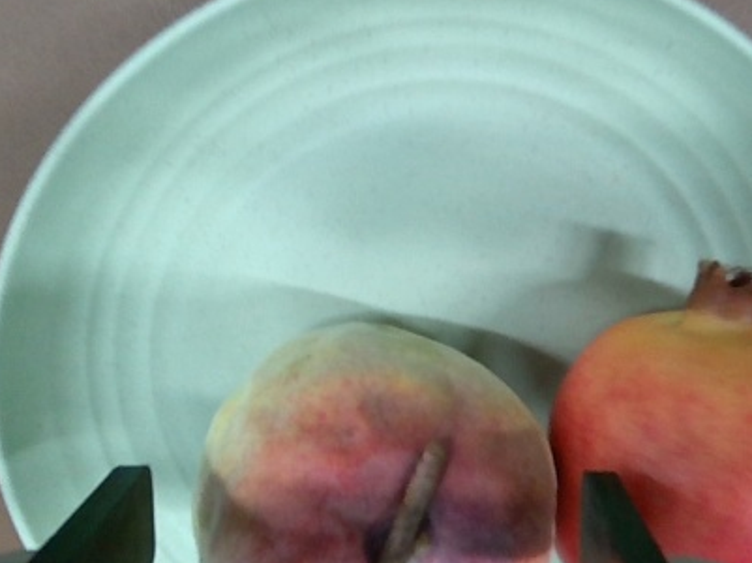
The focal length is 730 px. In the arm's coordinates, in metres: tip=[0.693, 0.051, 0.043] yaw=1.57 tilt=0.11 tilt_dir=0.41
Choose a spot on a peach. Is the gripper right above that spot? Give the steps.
Peach: pixel (374, 520)
Where the gripper would land: (373, 486)
Gap right in the image ≈ 0.001 m
Gap up in the image ≈ 0.007 m (as if seen from straight overhead; perspective puts the point's pixel below the landing spot)
Image right, in the arm's axes = (cos(yaw), sin(yaw)) = (cos(1.57), sin(1.57)) = (0.001, 1.000)
Image up, in the arm's axes = (-sin(yaw), cos(yaw)) = (-1.000, 0.001)
Move = gap right × image right + gap up × image up = 0.001 × (0.001, 1.000) + 0.007 × (-1.000, 0.001) = (-0.007, 0.001) m
New position = tip + move = (0.693, 0.051) + (-0.007, 0.001) = (0.686, 0.052) m
Length of the move = √((-0.007)² + 0.001²) = 0.007 m
Lined up (within 0.02 m)? 0.007 < 0.02, so yes
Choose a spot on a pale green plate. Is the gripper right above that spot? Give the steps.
Pale green plate: pixel (377, 89)
Where the gripper would land: (373, 486)
Gap right in the image ≈ 0.004 m
Gap up in the image ≈ 0.086 m
Image right, in the arm's axes = (cos(yaw), sin(yaw)) = (cos(1.57), sin(1.57)) = (0.001, 1.000)
Image up, in the arm's axes = (-sin(yaw), cos(yaw)) = (-1.000, 0.001)
Move = gap right × image right + gap up × image up = 0.004 × (0.001, 1.000) + 0.086 × (-1.000, 0.001) = (-0.086, 0.004) m
New position = tip + move = (0.693, 0.051) + (-0.086, 0.004) = (0.607, 0.055) m
Length of the move = √((-0.086)² + 0.004²) = 0.086 m
Lined up (within 0.02 m)? 0.086 ≥ 0.02, so no
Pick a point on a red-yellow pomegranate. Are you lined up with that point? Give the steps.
Red-yellow pomegranate: pixel (736, 453)
Where the gripper would land: (373, 486)
Gap right in the image ≈ 0.073 m
Gap up in the image ≈ 0.016 m
Image right, in the arm's axes = (cos(yaw), sin(yaw)) = (cos(1.57), sin(1.57)) = (0.001, 1.000)
Image up, in the arm's axes = (-sin(yaw), cos(yaw)) = (-1.000, 0.001)
Move = gap right × image right + gap up × image up = 0.073 × (0.001, 1.000) + 0.016 × (-1.000, 0.001) = (-0.016, 0.073) m
New position = tip + move = (0.693, 0.051) + (-0.016, 0.073) = (0.677, 0.124) m
Length of the move = √((-0.016)² + 0.073²) = 0.075 m
Lined up (within 0.02 m)? 0.075 ≥ 0.02, so no
